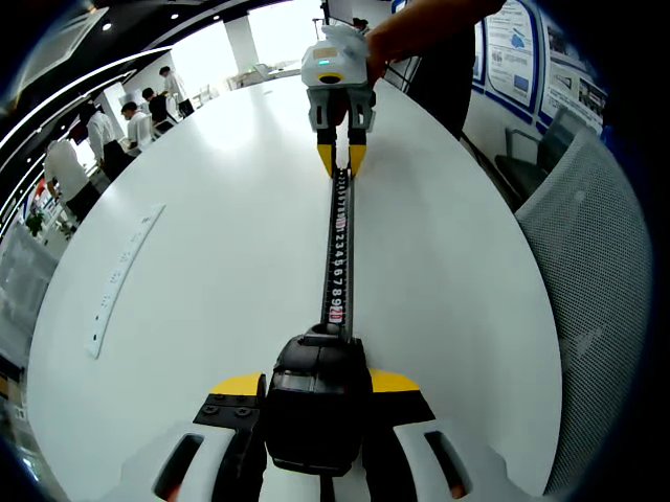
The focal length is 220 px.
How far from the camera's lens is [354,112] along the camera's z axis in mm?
235

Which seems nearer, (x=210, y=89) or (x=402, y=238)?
(x=402, y=238)

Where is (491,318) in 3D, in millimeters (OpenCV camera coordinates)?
(157, 50, 157)

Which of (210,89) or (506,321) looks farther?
(210,89)

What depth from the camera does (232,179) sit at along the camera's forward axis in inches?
13.17

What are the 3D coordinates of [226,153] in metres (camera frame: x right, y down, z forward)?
(-0.207, -0.245, 0.412)

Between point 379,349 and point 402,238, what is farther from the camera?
point 402,238

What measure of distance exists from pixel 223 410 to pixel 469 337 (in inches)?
7.35

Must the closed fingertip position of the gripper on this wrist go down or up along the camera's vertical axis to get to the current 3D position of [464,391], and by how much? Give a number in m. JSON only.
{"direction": "down", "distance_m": 0.043}

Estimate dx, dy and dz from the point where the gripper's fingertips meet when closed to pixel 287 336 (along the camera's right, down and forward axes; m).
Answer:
(-0.032, 0.001, 0.062)

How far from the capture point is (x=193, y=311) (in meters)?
0.201

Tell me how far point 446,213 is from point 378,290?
0.138m

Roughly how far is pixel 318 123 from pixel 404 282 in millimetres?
227

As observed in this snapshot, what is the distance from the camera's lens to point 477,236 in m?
0.209

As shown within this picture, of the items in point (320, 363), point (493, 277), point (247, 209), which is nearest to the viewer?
point (320, 363)

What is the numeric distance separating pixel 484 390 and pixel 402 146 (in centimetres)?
37.9

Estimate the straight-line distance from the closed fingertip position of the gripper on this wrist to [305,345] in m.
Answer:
0.029

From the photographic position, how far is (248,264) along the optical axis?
22.5 cm

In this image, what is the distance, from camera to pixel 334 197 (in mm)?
264

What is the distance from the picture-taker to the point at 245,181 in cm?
32.2

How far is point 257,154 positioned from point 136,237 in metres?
0.278

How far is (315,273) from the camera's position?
0.209 meters

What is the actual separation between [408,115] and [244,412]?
63.3cm

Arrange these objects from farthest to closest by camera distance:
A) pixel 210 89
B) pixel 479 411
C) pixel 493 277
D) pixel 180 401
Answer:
pixel 210 89 → pixel 493 277 → pixel 180 401 → pixel 479 411

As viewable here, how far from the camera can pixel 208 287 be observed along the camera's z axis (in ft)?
0.708

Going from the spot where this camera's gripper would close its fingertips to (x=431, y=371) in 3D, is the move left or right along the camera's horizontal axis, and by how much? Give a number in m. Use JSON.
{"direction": "right", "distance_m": 0.083}

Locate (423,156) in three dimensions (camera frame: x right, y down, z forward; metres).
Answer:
(0.173, -0.184, 0.315)
